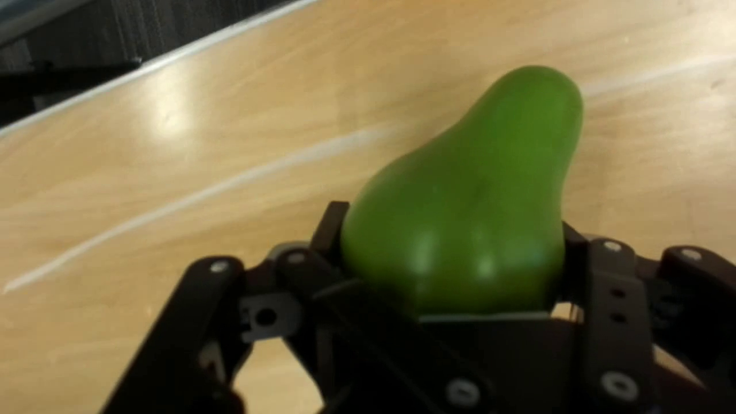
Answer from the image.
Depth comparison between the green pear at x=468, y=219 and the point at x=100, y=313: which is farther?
The point at x=100, y=313, it's more distant.
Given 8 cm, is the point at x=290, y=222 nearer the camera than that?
No
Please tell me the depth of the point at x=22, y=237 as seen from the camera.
It's about 22.4 cm away.
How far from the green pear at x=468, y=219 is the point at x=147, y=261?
The distance is about 17.8 cm.
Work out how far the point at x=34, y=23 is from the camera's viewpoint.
Estimated at 20.8 cm.
